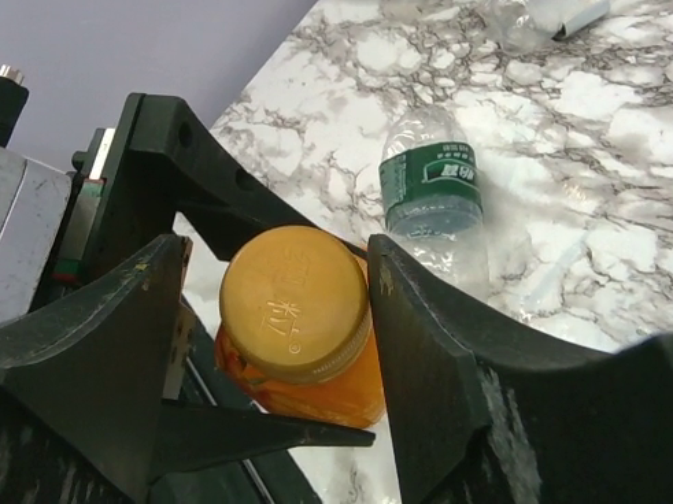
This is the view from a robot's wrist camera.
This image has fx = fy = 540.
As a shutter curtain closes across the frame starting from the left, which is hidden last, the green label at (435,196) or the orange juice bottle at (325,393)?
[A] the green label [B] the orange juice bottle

[A] the green label

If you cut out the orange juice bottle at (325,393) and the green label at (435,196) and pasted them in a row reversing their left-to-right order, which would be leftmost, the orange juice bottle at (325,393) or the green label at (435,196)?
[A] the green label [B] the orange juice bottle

[A] the green label

